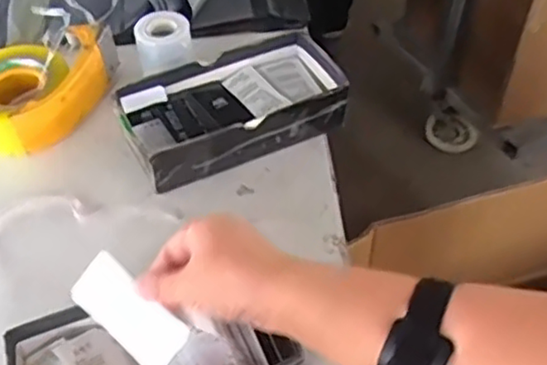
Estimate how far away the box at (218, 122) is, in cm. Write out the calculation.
Opposite edges: (130, 145), (340, 68)
Actual size: about 23.4 cm
Size in pixels = sqrt((340 - 130)^2 + (145 - 68)^2) = 224 px
Focal length: about 660 px
Distance from the camera = focal length * actual size / size in pixels = 660 * 23.4 / 224 = 68.9 cm
